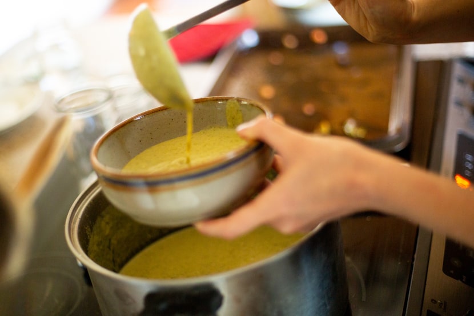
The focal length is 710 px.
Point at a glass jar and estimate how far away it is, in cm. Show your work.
Position in the image: (87, 125)
Edges: (80, 188), (91, 87)
Apparent size = √((91 − 80)² + (188 − 87)²) = 102 px
True size ≈ 12.5 cm
Distance from the camera = focal length × true size / apparent size = 710 × 12.5 / 102 = 87.0 cm
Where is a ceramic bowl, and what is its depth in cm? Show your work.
Position in the image: (180, 184)
Edges: (97, 174), (272, 158)
Apparent size = √((272 − 97)² + (174 − 158)²) = 176 px
True size ≈ 13.5 cm
Distance from the camera = focal length × true size / apparent size = 710 × 13.5 / 176 = 54.5 cm
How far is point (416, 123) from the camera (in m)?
0.937
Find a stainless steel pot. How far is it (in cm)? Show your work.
Position in the image: (207, 294)
Edges: (72, 251), (346, 292)
Apparent size = √((346 − 72)² + (292 − 251)²) = 277 px
True size ≈ 21.9 cm
Distance from the camera = focal length × true size / apparent size = 710 × 21.9 / 277 = 56.1 cm
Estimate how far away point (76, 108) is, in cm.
86.8
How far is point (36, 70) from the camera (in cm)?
114.3
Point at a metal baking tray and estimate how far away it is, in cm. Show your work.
Position in the image: (325, 82)
Edges: (217, 56), (411, 106)
Apparent size = √((411 − 217)² + (106 − 56)²) = 200 px
True size ≈ 30.9 cm
Distance from the camera = focal length × true size / apparent size = 710 × 30.9 / 200 = 109.7 cm
